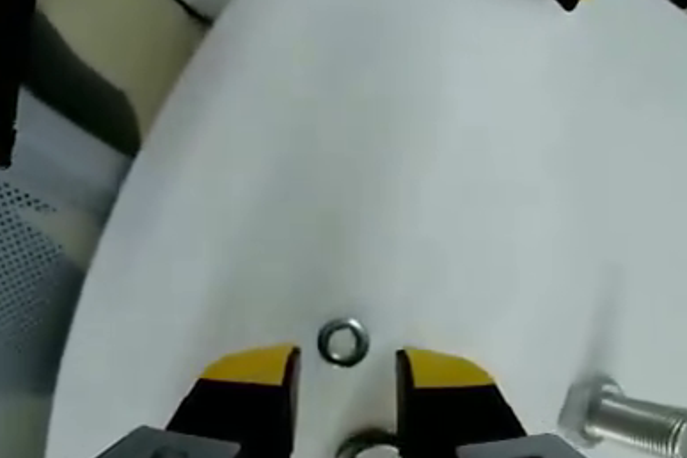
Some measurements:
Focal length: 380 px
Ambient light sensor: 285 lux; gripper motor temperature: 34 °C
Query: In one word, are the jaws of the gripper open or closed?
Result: Open
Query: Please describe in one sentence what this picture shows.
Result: The picture shows a robot's yellow-tipped black gripper above a white surface on which small metal ring-shaped parts and a threaded metal piece are resting.
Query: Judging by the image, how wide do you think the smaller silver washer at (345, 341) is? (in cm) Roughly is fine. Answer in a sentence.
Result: The smaller silver washer at (345, 341) is roughly 2 centimeters across.
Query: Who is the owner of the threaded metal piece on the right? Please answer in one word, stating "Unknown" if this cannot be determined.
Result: Unknown
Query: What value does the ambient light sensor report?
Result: The ambient light sensor reports 285 lux.
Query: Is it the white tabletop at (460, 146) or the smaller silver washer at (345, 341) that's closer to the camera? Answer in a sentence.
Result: Of the two, the white tabletop at (460, 146) and the smaller silver washer at (345, 341), the one nearest the camera is the smaller silver washer.
